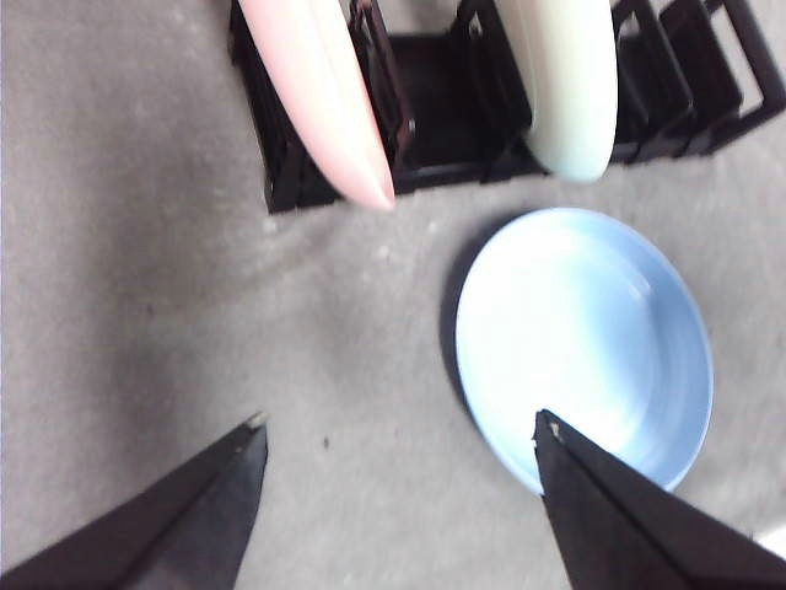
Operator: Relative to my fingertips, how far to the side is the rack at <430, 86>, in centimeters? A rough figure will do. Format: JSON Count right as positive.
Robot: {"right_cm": 2}
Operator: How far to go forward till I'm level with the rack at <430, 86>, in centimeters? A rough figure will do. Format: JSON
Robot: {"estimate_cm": 33}
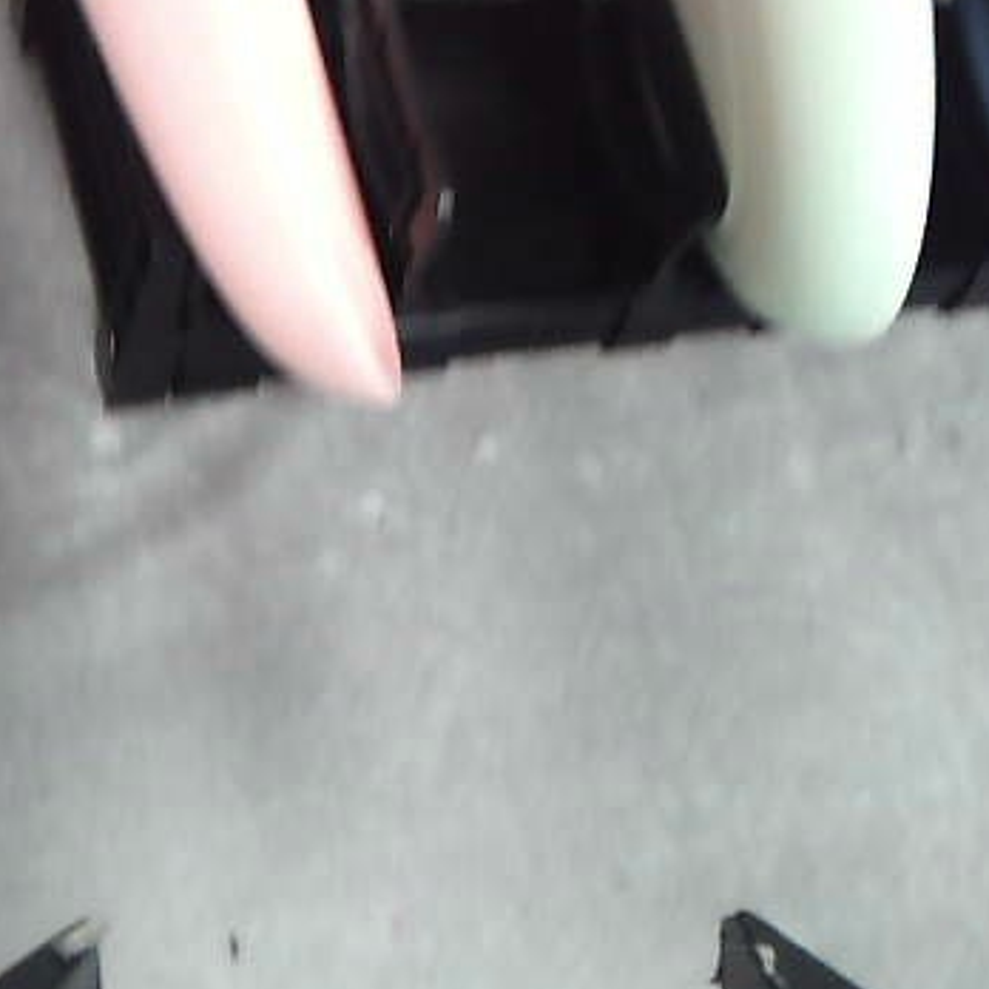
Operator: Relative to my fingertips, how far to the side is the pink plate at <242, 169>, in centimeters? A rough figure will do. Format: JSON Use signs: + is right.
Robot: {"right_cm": -3}
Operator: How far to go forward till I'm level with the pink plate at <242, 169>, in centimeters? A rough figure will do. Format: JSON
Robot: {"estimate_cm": 15}
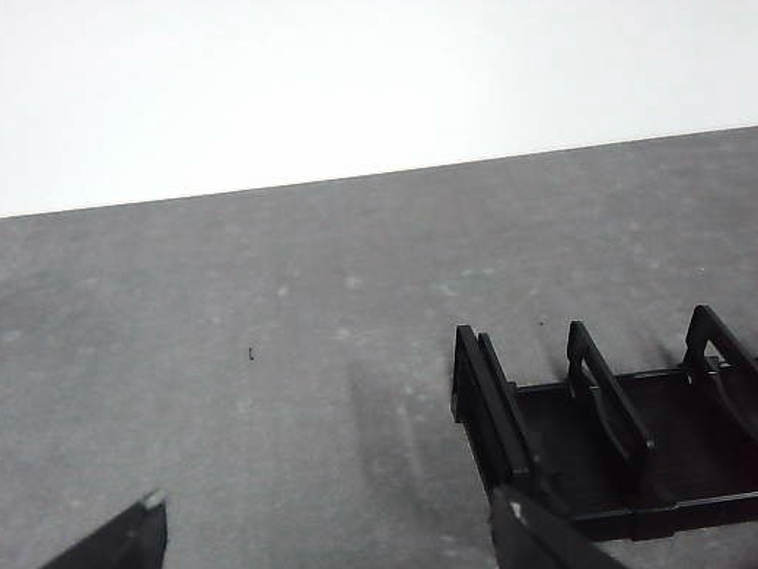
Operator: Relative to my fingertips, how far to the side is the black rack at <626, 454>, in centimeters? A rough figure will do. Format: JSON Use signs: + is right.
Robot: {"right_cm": 17}
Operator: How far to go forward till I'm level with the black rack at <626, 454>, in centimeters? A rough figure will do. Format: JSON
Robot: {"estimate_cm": 23}
